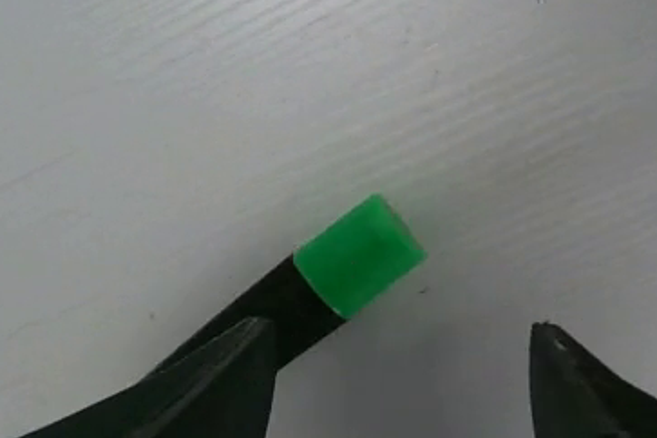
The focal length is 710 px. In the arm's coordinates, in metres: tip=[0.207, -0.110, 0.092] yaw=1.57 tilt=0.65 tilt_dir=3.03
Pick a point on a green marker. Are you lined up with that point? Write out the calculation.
Green marker: at (357, 256)
Going straight down, the gripper lands at: (390, 258)
Offset right in the picture ~ -0.010 m
Offset up in the picture ~ 0.001 m
Picture right, in the arm's axes = (cos(yaw), sin(yaw)) = (cos(1.57), sin(1.57)) = (0.001, 1.000)
Picture up, in the arm's axes = (-sin(yaw), cos(yaw)) = (-1.000, 0.001)
Move = offset right * picture right + offset up * picture up = -0.010 * (0.001, 1.000) + 0.001 * (-1.000, 0.001) = (-0.001, -0.010) m
Target = tip + move = (0.207, -0.110) + (-0.001, -0.010) = (0.206, -0.120) m
Length of the move = sqrt((-0.001)**2 + (-0.010)**2) = 0.010 m
Lined up (within 0.02 m)? 0.010 < 0.02, so yes
